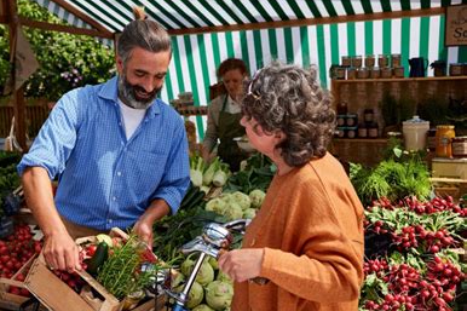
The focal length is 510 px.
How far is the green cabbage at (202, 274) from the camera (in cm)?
289.3
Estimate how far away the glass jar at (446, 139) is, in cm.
434.0
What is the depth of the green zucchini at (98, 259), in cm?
179.5
